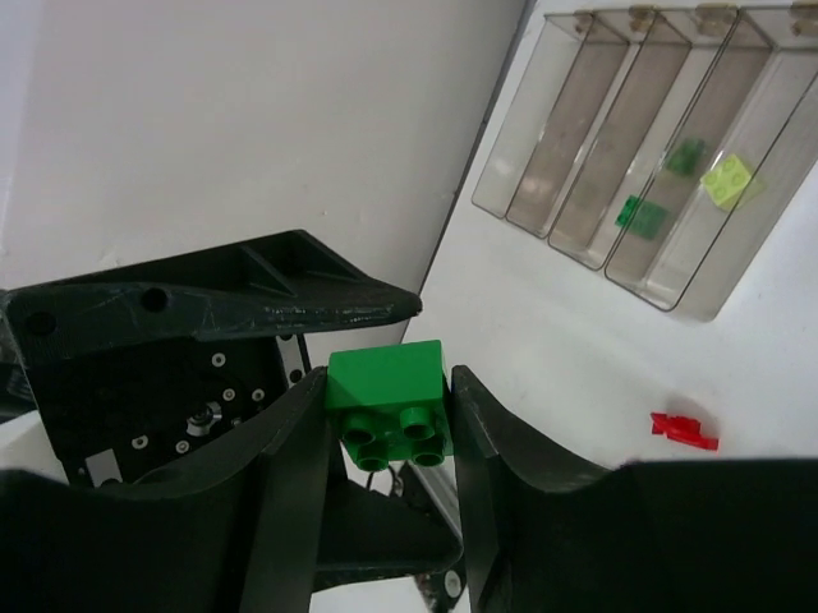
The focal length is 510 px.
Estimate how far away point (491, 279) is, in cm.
66.9
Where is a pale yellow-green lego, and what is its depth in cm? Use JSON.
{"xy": [725, 181], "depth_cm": 40.5}
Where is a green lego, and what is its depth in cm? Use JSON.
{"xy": [387, 392], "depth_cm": 13.0}
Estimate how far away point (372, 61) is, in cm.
72.0
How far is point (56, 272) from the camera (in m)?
0.636
